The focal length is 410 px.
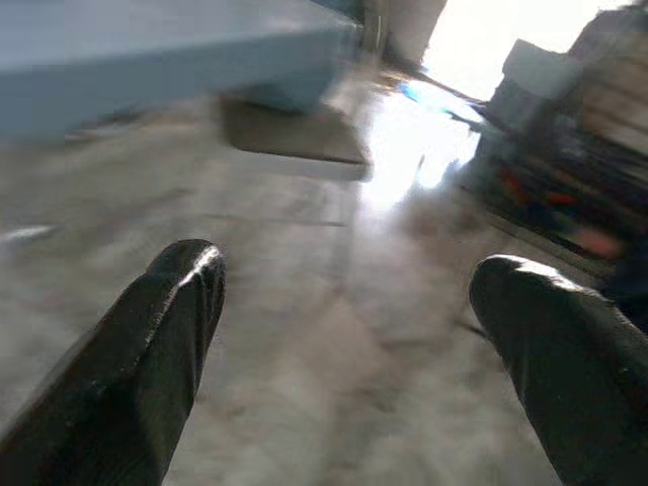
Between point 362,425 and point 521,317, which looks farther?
point 362,425

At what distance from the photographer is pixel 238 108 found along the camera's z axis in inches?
36.04

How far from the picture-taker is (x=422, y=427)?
90.1cm

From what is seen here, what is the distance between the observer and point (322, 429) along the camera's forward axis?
0.853 m

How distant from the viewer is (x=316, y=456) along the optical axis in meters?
0.817

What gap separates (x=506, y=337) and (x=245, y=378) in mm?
867

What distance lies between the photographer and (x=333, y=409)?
2.903ft

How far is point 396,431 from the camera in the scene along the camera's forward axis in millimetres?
882

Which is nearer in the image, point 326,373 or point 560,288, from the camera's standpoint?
point 560,288

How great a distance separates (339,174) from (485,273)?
840 millimetres

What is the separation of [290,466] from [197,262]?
82.8cm

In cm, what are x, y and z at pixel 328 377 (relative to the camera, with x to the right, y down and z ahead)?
(0.3, 30.5, 93.4)

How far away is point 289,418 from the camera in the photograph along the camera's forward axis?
0.852m

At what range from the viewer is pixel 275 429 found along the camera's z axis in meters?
0.833

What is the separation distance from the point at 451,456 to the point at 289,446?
1.133 feet

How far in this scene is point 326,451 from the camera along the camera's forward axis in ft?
2.716

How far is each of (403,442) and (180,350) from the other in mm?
909

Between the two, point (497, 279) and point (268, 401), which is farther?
point (268, 401)

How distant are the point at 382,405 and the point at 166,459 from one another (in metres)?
0.916

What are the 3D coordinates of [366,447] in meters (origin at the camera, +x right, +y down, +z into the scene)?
(0.080, 0.421, 0.848)

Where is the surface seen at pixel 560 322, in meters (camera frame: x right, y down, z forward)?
(0.042, 0.015, 0.075)
